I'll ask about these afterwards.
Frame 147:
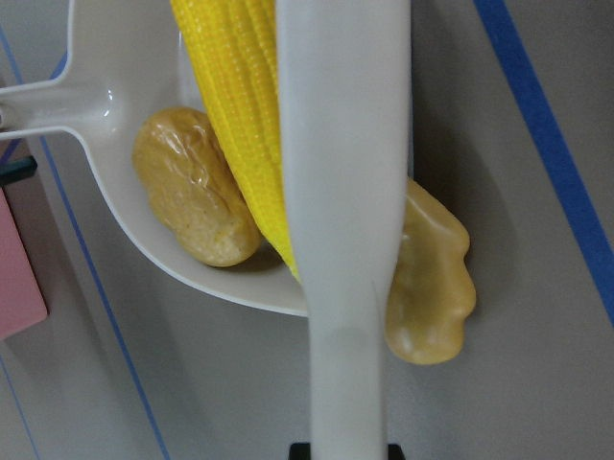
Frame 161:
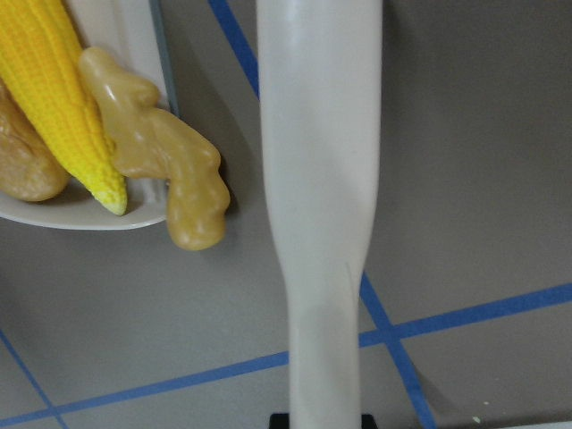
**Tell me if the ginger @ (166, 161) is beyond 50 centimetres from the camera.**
Nope.

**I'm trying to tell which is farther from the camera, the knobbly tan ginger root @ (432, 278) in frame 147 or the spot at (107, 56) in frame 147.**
The farther one is the spot at (107, 56) in frame 147.

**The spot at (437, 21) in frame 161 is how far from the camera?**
Depth: 18.8 centimetres.

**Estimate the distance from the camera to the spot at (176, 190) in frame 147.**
The spot at (176, 190) in frame 147 sits about 22.8 centimetres away.

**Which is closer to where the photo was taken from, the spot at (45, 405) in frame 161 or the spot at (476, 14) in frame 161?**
The spot at (476, 14) in frame 161.

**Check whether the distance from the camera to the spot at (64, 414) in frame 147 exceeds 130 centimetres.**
Nope.

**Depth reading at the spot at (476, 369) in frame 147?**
It's roughly 21.0 centimetres from the lens.

